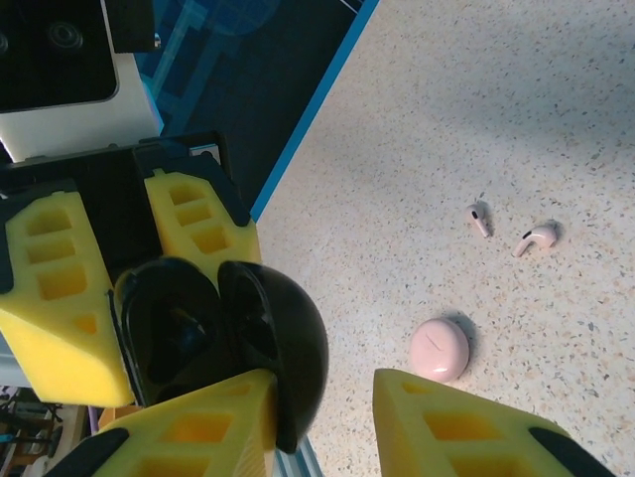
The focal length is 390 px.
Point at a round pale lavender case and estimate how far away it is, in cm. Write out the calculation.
Location: (440, 348)
Edge pixels: (410, 350), (468, 350)
Apparent size = 468 - 410 = 58 px
Physical size: about 4.5 cm
Depth = focal length * physical size / apparent size = 390 * 4.5 / 58 = 30.3 cm
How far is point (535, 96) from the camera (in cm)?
32.2
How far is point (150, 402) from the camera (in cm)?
8.3
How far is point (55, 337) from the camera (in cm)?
8.4
